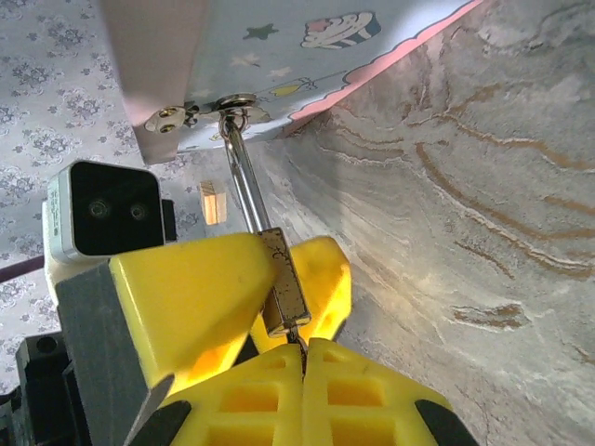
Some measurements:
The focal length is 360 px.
What is the depth value of pixel 332,177 in mm?
Answer: 158 millimeters or so.
Pixel 438,423 — depth in mm?
Answer: I'd estimate 57 millimeters.
How much is the distance from pixel 332,177 to pixel 393,133 in mm?
Answer: ~48 millimeters
Nearer to camera: pixel 84,311, or pixel 379,125?
Answer: Pretty sure it's pixel 84,311.
does pixel 393,133 sit further than 85 millimeters away from the lens
Answer: Yes
Quick one: depth of pixel 528,72 in mm?
Answer: The camera is 71 millimeters from pixel 528,72.
